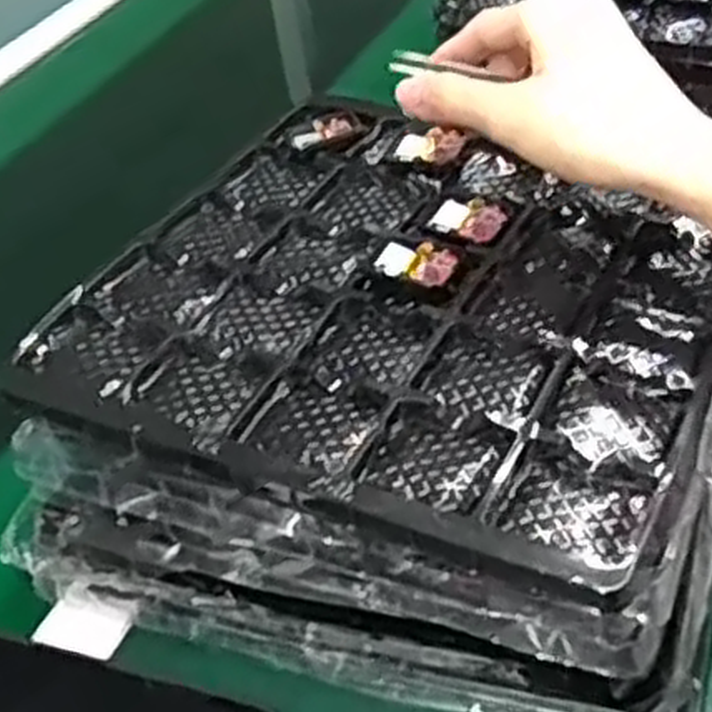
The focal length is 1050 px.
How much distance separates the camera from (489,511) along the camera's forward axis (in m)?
0.396

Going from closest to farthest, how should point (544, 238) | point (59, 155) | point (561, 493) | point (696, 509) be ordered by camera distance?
point (561, 493) < point (696, 509) < point (544, 238) < point (59, 155)

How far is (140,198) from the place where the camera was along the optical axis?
1484mm

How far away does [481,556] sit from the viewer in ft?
1.236

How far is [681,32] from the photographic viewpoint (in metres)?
0.685

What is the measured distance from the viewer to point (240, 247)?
534 mm

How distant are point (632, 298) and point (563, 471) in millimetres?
103

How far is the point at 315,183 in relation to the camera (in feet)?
1.864

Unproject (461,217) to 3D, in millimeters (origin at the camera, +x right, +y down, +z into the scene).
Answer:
(54, -71, 526)

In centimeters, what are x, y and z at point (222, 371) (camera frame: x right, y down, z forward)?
(-5.7, 0.6, 47.1)

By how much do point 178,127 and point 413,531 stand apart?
3.921ft

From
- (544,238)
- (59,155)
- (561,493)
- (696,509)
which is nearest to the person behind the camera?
(561,493)

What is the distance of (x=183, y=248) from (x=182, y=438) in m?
0.134

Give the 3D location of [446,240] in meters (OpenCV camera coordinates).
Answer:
(0.045, -0.057, 0.513)

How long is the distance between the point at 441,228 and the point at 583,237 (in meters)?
0.071

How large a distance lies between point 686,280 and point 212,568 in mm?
248

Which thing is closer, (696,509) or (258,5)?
(696,509)

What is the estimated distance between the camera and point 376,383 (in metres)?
0.449

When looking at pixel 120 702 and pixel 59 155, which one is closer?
pixel 120 702

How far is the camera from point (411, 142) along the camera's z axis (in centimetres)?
57.7

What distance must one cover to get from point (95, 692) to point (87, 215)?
41.91 inches

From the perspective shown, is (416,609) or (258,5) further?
(258,5)

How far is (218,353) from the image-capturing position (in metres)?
0.479
